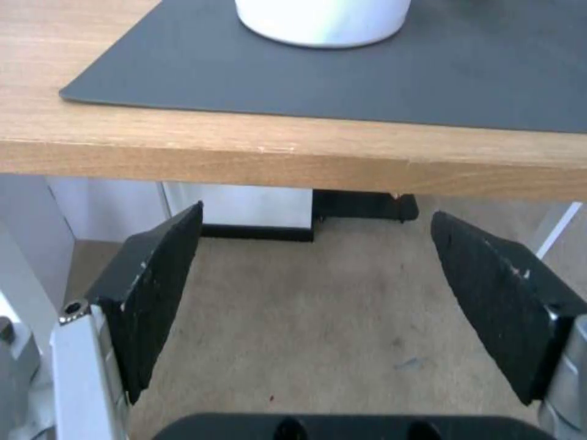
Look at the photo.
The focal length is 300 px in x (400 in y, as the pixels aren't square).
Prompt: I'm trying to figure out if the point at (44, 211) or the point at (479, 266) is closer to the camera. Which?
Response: the point at (479, 266)

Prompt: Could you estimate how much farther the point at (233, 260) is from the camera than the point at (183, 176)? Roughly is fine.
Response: 974 mm

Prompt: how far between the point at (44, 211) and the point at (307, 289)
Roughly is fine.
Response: 1010 mm

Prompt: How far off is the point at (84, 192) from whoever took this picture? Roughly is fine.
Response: 1140 mm

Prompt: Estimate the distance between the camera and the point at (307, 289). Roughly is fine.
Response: 1100 mm

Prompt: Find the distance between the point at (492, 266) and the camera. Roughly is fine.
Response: 90 mm

